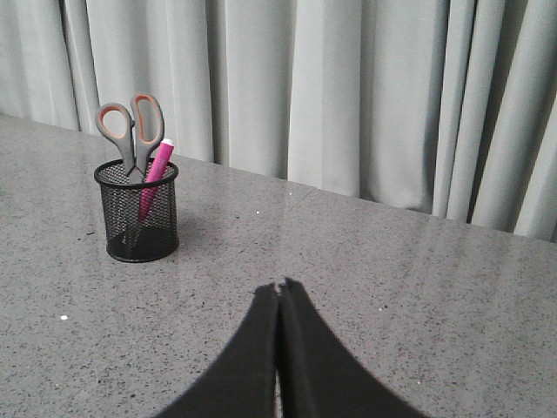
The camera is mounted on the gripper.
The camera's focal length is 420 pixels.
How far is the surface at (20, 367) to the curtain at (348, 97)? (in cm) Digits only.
52.1

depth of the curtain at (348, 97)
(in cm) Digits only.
64.6

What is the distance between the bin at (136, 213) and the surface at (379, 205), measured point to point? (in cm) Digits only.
36.7

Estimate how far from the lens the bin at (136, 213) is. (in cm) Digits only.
46.7

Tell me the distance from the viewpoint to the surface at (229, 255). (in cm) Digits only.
51.2

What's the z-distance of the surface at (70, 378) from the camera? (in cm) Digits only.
33.4

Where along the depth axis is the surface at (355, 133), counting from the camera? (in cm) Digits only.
67.2

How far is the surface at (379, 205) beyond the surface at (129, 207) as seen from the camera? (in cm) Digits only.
20.1

